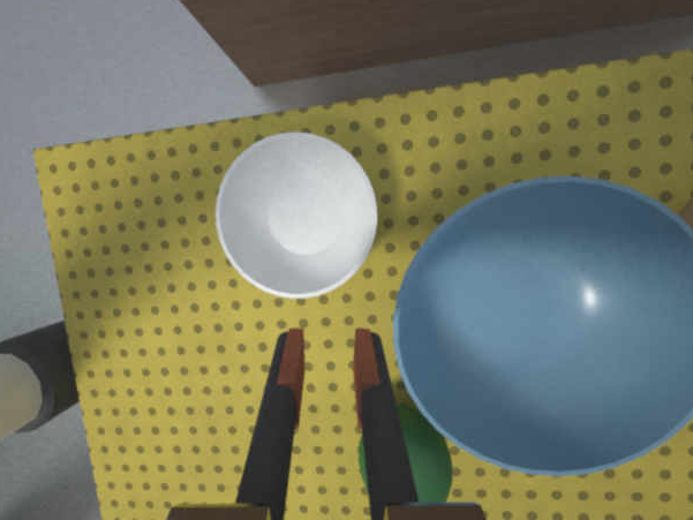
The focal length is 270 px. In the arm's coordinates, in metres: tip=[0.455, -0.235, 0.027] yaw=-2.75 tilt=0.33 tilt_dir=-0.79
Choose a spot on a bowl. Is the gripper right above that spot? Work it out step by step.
Bowl: at (295, 215)
Where the gripper would land: (345, 291)
Offset right in the image: about -0.041 m
Offset up in the image: about 0.063 m
Image right, in the arm's axes = (cos(yaw), sin(yaw)) = (cos(-2.75), sin(-2.75)) = (-0.924, -0.382)
Image up, in the arm's axes = (-sin(yaw), cos(yaw)) = (0.382, -0.924)
Move = offset right * image right + offset up * image up = -0.041 * (-0.924, -0.382) + 0.063 * (0.382, -0.924) = (0.062, -0.043) m
Target = tip + move = (0.455, -0.235) + (0.062, -0.043) = (0.517, -0.278) m
Length of the move = sqrt(0.062^2 + (-0.043)^2) = 0.075 m
Lined up (within 0.02 m)? 0.075 >= 0.02, so no
